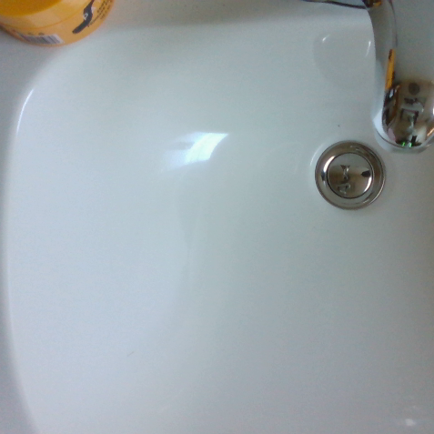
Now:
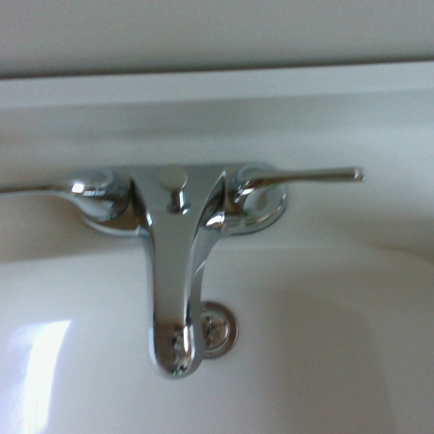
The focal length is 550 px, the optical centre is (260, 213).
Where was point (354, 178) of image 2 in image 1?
out of view
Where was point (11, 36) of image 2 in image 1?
out of view
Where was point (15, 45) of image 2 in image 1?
out of view
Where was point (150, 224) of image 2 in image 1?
out of view
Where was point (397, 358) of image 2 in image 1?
out of view
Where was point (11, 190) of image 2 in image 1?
out of view
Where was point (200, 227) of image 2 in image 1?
out of view
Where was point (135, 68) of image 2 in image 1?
out of view
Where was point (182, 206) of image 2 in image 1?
out of view
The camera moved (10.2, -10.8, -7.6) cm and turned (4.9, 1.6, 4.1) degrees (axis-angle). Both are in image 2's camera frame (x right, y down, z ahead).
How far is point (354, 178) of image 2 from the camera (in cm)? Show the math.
Match in image 1: out of view, so can't triangulate
Depth ≈ 30.9 cm
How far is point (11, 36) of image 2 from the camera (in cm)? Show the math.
Match in image 1: out of view, so can't triangulate
Depth ≈ 32.2 cm
